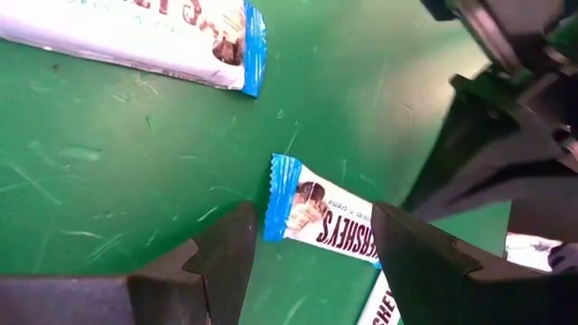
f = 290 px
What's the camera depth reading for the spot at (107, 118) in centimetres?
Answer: 7.8
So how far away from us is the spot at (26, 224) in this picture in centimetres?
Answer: 6.8
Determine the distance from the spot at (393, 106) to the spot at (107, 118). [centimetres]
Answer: 14.4
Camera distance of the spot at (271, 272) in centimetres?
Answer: 11.5
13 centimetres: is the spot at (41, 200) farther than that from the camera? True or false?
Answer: False.
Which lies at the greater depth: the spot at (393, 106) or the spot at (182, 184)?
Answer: spot at (393, 106)
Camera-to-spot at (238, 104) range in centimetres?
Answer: 10.3
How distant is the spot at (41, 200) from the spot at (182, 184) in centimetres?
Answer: 3.4
